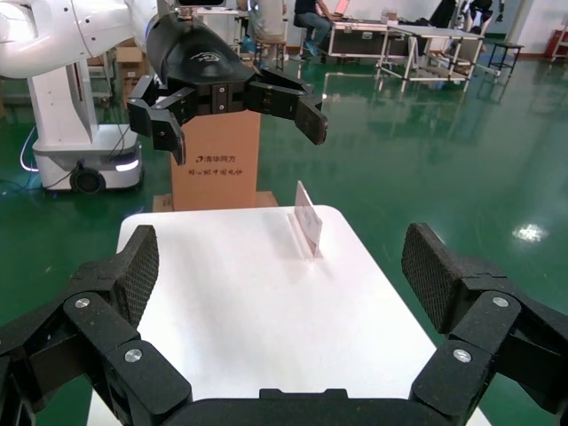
**Depth-wise, the surface at (231, 200) or the surface at (237, 319): which comes first?**
the surface at (237, 319)

**Tell me how far it is between the surface at (503, 327) and the printed carton at (216, 169). Answer in m.**
1.656 meters

**Depth reading at the surface at (503, 327) (m)?**
0.093 meters

